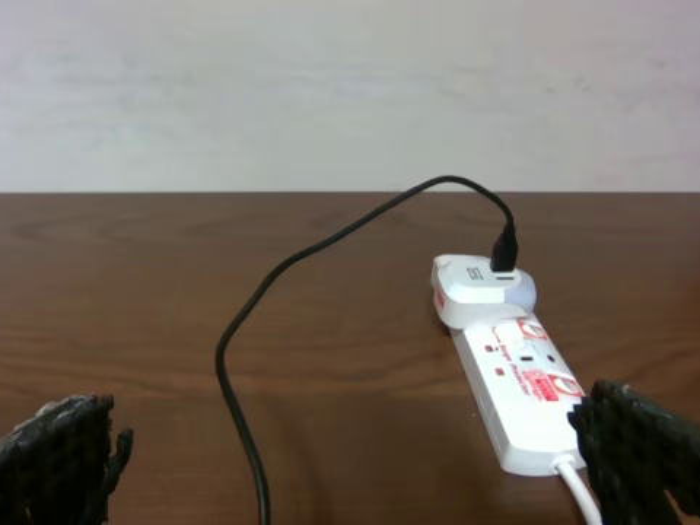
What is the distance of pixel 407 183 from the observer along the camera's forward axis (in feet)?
2.030

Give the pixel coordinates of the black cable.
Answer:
(247, 436)

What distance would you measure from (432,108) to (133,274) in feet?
1.264

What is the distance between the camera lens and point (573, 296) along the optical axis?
0.432 metres

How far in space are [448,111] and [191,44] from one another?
1.009ft

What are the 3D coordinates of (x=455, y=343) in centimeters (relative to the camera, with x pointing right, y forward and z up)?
(8.2, 37.0, -6.3)

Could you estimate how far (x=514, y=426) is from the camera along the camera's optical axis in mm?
276

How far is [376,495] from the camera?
261mm

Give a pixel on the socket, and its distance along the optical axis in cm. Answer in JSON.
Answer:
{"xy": [528, 382], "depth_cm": 30.4}

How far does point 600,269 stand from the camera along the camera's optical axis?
473mm

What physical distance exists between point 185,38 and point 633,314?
20.81 inches

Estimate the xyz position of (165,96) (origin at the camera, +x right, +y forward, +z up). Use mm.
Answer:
(-218, 548, 196)

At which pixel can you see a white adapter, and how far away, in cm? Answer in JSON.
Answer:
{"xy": [476, 285], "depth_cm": 34.1}

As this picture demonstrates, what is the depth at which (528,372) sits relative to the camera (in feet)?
1.024

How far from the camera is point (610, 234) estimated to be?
0.538 metres

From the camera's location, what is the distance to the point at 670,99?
1.902 feet

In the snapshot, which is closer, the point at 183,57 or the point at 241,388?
the point at 241,388

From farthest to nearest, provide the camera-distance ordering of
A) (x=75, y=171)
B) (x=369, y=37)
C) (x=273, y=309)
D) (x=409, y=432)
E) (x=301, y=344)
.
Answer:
(x=75, y=171), (x=369, y=37), (x=273, y=309), (x=301, y=344), (x=409, y=432)

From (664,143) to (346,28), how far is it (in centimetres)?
42.5

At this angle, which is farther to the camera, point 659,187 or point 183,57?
point 659,187
